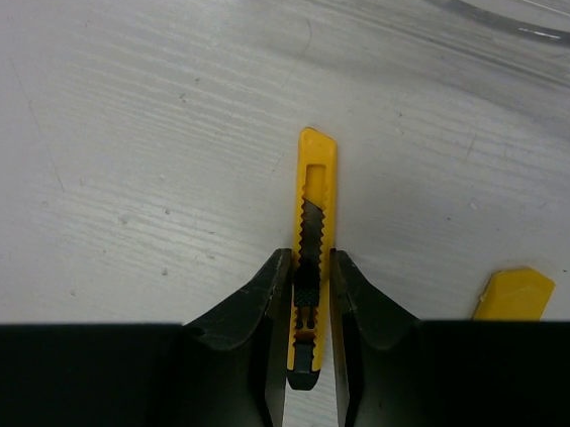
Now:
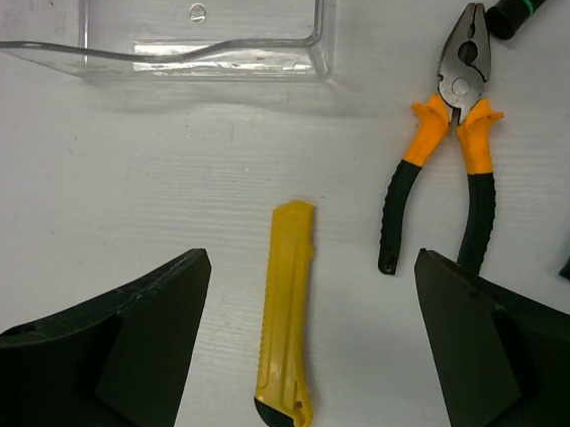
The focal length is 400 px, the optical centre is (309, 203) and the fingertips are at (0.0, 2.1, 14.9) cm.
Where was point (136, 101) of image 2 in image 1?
[324, 45]
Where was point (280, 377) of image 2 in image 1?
out of view
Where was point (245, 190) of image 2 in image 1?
[458, 234]
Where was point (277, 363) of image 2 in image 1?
out of view
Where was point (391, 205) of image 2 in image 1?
out of view
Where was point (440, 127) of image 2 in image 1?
out of view
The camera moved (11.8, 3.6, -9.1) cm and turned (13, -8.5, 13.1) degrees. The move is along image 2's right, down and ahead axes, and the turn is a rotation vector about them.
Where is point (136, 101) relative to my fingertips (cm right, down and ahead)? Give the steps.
Same point in image 1: (324, 45)
Lens distortion: small
Without the rotation = (324, 45) rotated by (-13, 8.5, -13.1) degrees = (357, 135)
Shift in x = 357 − 136 = 221 px
Pixels from centre = 357 − 309 = 48 px
Depth = (focal length × move right − pixels from centre × move ahead) / shift = (400 × 11.8 − 48 × (-9.1)) / 221 = (4720 − (-436.8)) / 221 = 5156.8 / 221 = 23.3 cm
Right of the camera = (x − centre x) × depth / focal length = (136 − 309) × 23.3 / 400 = -10.1 cm
Down from the camera = (y − centre y) × depth / focal length = (101 − 203) × 23.3 / 400 = -5.9 cm
Offset = (right, down, depth) − fingertips = (-10.1, -5.9, 23.3) − (0.0, 2.1, 14.9) = (-10.1, -8.0, 8.4) cm
Between the fingers? no
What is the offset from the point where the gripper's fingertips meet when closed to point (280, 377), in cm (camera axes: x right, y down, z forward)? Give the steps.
Same point in image 1: out of view, so can't triangulate
Estimated depth ≈ 21.5 cm
Right of the camera = (x − centre x) × depth / focal length = (280 − 309) × 21.5 / 400 = -1.6 cm
Down from the camera = (y − centre y) × depth / focal length = (377 − 203) × 21.5 / 400 = 9.4 cm
Offset = (right, down, depth) − fingertips = (-1.6, 9.4, 21.5) − (0.0, 2.1, 14.9) = (-1.6, 7.3, 6.6) cm
Between the fingers? no
